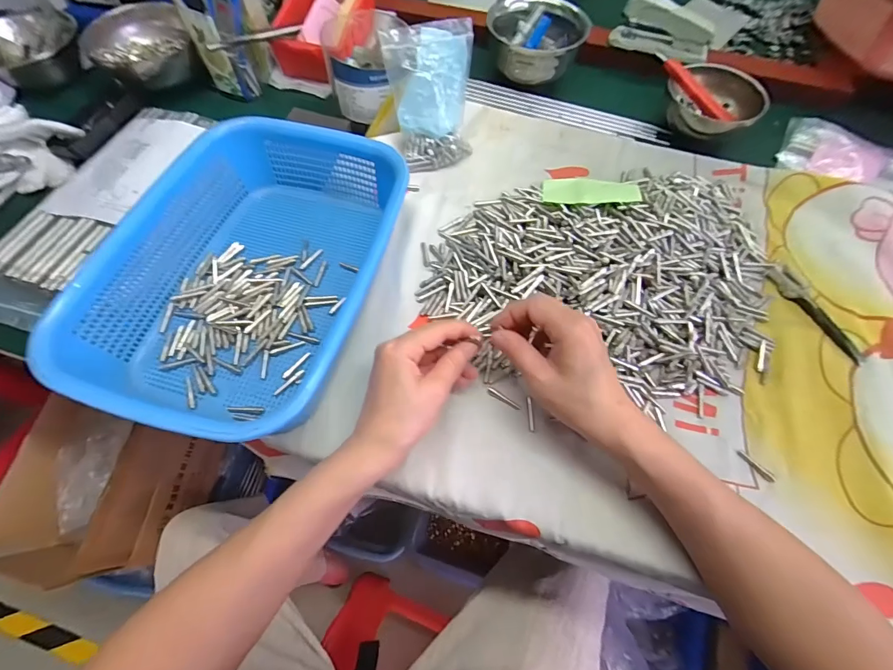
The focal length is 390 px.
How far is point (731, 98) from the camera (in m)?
0.444
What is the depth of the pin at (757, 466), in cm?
30.1
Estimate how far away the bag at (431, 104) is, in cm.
41.9
